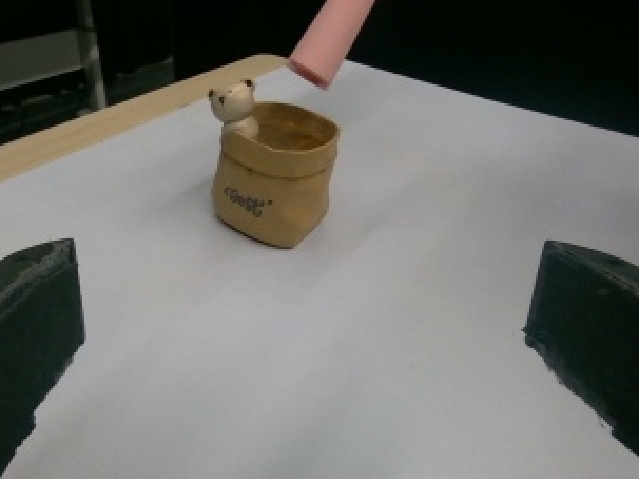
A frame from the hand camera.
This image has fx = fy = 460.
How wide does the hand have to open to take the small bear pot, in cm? approximately 7.5 centimetres
